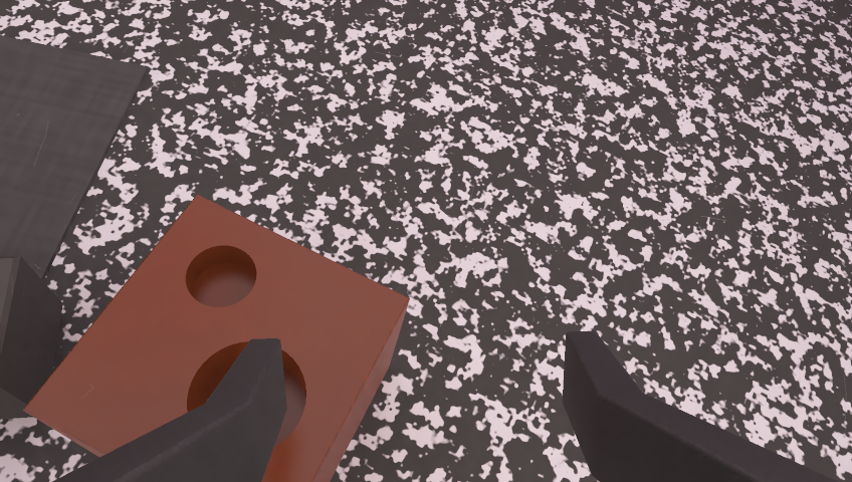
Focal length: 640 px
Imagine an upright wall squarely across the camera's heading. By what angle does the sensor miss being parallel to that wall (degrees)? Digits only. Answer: 60
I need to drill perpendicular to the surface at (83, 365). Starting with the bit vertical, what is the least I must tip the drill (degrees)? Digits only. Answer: 0
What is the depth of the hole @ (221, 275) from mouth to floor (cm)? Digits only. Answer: 1
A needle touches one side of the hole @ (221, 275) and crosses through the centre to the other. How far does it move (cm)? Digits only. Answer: 2
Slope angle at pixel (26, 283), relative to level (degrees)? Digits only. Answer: 90
